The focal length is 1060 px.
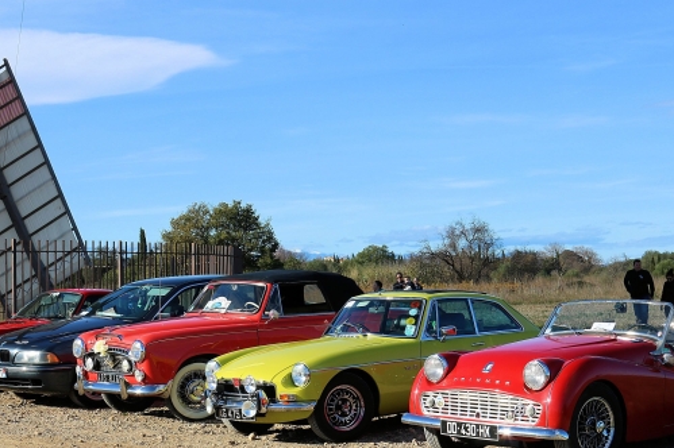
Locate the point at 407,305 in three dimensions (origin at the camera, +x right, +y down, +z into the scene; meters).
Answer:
(0.72, 0.84, 10.91)

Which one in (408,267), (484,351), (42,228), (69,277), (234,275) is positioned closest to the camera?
(484,351)

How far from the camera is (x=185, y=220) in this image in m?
47.1

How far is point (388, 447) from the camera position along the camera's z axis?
971cm

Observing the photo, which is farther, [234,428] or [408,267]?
[408,267]

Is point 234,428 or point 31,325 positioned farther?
point 31,325

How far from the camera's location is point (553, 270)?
60403 millimetres

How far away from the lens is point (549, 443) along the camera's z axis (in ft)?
29.9

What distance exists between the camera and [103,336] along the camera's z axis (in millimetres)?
12016

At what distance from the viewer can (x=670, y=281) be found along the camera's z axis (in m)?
20.4

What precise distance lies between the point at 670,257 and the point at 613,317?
56.7 meters

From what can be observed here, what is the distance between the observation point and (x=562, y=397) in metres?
7.88

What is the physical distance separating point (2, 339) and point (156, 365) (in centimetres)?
331

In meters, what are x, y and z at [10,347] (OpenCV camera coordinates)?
(-4.11, 1.56, 13.44)

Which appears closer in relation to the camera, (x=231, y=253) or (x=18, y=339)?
(x=18, y=339)

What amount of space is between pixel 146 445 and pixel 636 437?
14.9ft

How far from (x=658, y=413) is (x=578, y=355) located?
0.85 metres

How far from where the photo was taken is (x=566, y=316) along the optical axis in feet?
32.1

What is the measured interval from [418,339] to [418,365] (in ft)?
0.85

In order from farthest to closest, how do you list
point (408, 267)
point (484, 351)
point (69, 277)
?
point (408, 267), point (69, 277), point (484, 351)

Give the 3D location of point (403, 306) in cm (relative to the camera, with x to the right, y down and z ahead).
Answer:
(68, 86, 1091)

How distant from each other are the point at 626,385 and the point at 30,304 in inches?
420

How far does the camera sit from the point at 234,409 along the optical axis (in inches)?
394
